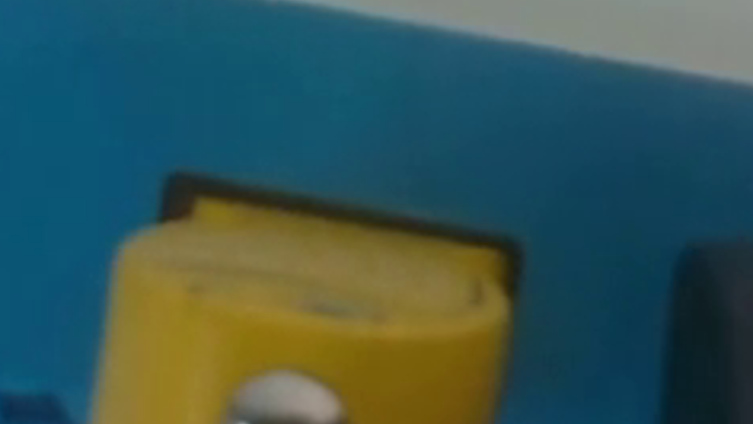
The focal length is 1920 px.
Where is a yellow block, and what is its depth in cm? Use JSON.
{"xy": [218, 304], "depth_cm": 9.4}
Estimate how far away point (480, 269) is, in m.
0.118
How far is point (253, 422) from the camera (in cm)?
9.3
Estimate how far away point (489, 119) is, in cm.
12.0
